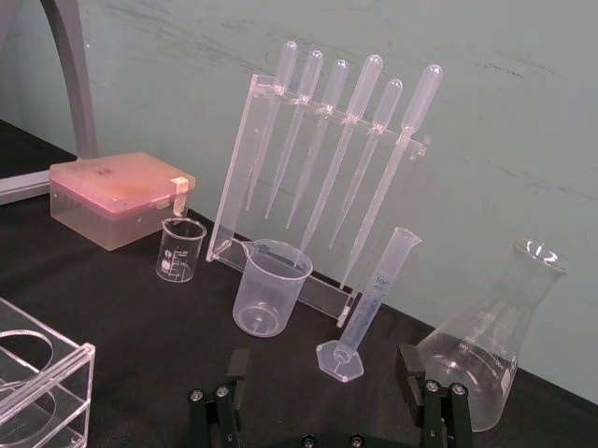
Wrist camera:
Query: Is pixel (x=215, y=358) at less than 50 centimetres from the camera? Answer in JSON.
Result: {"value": true}
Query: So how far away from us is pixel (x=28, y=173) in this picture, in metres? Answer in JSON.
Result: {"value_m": 0.418}
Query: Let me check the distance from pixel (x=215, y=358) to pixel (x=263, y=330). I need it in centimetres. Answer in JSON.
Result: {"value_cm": 4.9}
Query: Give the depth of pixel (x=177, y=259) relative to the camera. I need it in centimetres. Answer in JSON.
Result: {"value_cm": 32.5}
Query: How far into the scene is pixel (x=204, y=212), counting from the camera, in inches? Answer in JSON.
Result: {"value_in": 30.4}
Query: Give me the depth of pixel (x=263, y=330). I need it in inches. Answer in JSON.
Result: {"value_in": 12.3}
